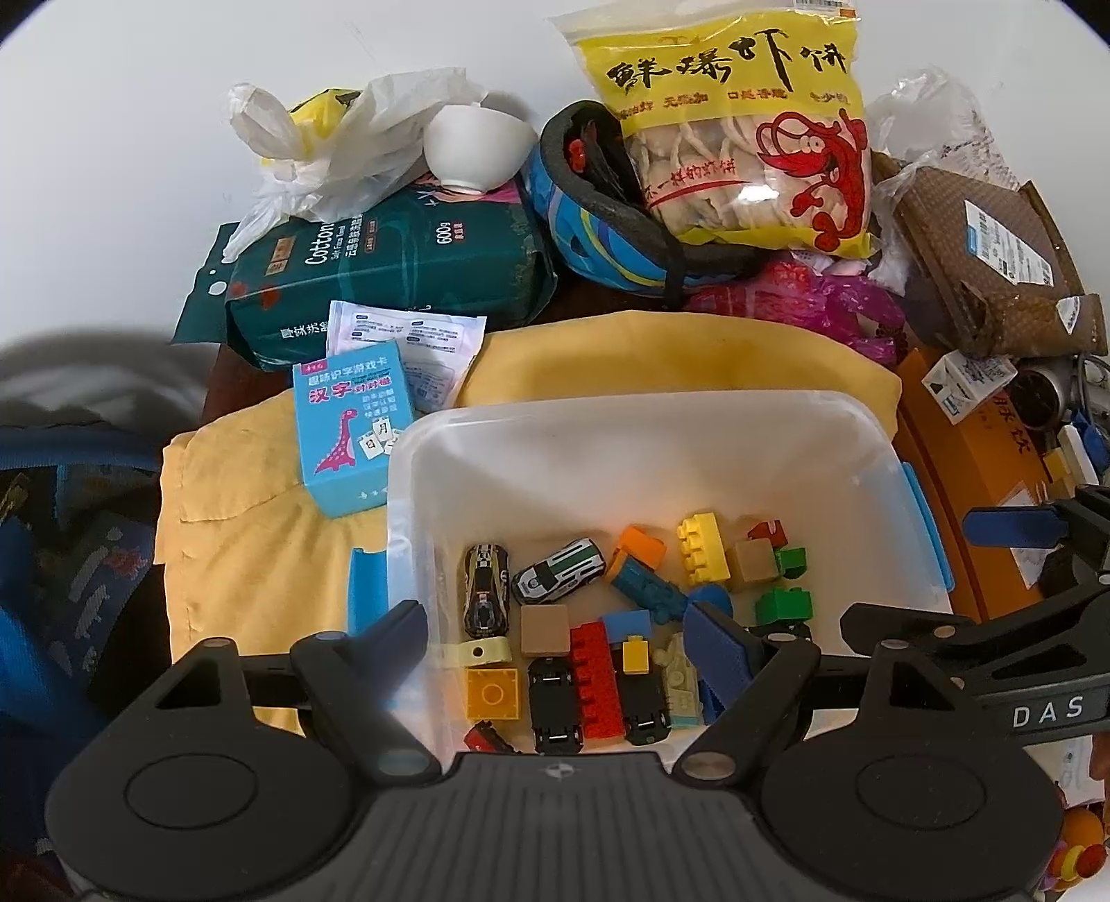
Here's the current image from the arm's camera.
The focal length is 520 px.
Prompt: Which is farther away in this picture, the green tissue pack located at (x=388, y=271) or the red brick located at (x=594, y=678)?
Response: the green tissue pack

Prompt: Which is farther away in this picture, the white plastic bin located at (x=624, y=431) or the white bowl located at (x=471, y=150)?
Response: the white bowl

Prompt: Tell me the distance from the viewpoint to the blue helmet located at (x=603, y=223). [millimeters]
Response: 359 millimeters

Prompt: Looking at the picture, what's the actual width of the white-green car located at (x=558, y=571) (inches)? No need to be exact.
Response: 1 inch

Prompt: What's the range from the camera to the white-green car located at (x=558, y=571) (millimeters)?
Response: 330 millimeters

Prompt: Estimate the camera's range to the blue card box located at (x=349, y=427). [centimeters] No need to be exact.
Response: 31 centimeters

